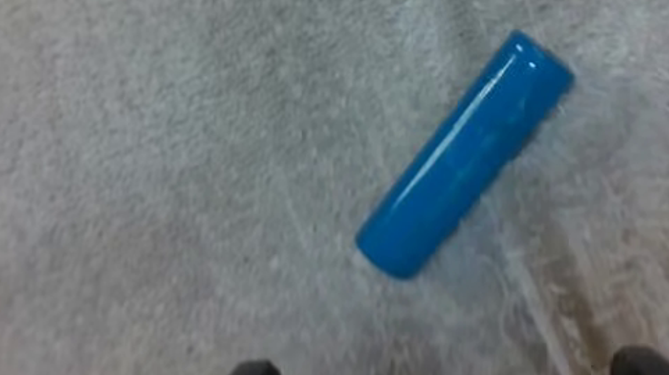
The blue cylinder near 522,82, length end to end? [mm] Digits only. 64
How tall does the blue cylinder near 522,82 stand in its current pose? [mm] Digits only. 18
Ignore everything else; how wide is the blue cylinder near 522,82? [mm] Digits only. 17
